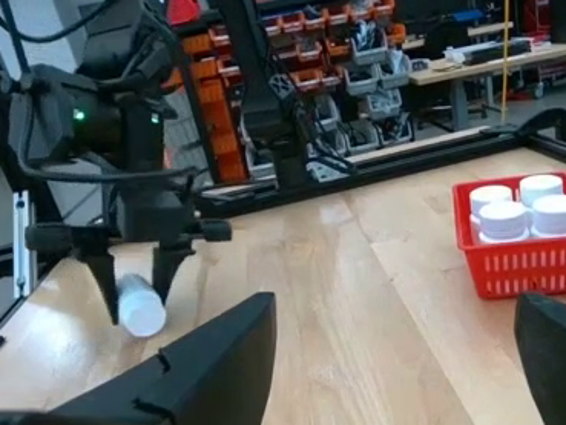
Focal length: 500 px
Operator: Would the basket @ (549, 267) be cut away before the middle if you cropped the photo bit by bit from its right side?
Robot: yes
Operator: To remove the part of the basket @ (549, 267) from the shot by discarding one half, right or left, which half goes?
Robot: right
